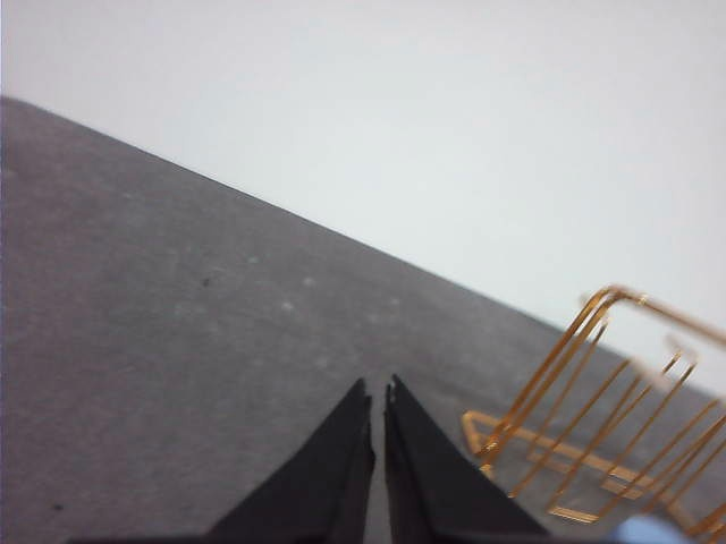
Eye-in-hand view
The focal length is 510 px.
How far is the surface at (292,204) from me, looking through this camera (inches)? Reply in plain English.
In this image, the depth of the surface at (292,204) is roughly 28.8 in.
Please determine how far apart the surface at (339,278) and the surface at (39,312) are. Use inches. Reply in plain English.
Measured point to point, the surface at (339,278) and the surface at (39,312) are 12.8 in apart.
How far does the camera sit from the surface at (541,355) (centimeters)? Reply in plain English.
In camera coordinates, the surface at (541,355) has a depth of 69.3 cm.
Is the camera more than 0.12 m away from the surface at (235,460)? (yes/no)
Yes.
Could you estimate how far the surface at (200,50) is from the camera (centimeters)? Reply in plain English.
The estimated depth of the surface at (200,50) from the camera is 64.5 cm.
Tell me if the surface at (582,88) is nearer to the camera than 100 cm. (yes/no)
Yes.
